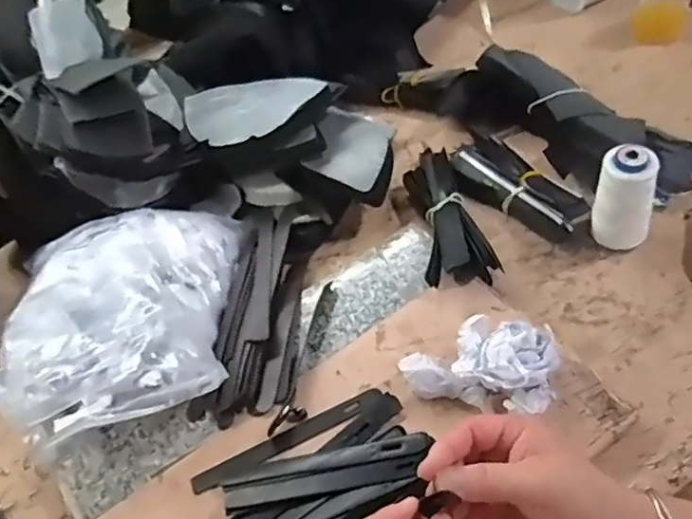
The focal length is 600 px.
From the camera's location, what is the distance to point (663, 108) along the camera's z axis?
2.278 ft

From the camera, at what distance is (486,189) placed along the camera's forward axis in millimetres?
645

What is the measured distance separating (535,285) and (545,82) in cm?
27.4

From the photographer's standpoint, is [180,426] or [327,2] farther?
[327,2]

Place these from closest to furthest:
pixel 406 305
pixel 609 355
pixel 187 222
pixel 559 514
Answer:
1. pixel 559 514
2. pixel 609 355
3. pixel 406 305
4. pixel 187 222

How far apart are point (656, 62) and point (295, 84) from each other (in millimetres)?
437

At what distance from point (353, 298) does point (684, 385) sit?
12.07 inches

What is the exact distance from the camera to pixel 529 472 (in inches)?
12.60

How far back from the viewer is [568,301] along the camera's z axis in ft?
1.808

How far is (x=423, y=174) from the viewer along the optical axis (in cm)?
66.9

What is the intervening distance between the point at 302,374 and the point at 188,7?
0.546 m

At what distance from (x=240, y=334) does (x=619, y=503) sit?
35.3 centimetres

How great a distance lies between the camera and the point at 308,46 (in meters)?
0.762

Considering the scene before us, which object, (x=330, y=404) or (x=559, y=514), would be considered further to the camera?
(x=330, y=404)

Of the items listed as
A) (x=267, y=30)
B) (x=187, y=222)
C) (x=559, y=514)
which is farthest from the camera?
(x=267, y=30)

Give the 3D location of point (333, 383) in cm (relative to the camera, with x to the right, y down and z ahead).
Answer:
(-0.8, 10.8, 52.4)

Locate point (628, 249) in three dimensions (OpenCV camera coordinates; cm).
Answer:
(28.0, -1.1, 56.1)

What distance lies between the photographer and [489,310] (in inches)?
21.07

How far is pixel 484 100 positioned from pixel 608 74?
20.3 cm

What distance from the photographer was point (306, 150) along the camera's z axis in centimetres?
64.7

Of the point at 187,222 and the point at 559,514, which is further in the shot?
the point at 187,222

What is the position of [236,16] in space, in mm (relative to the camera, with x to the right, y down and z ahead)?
(-126, -294, 771)

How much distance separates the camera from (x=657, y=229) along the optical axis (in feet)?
1.881
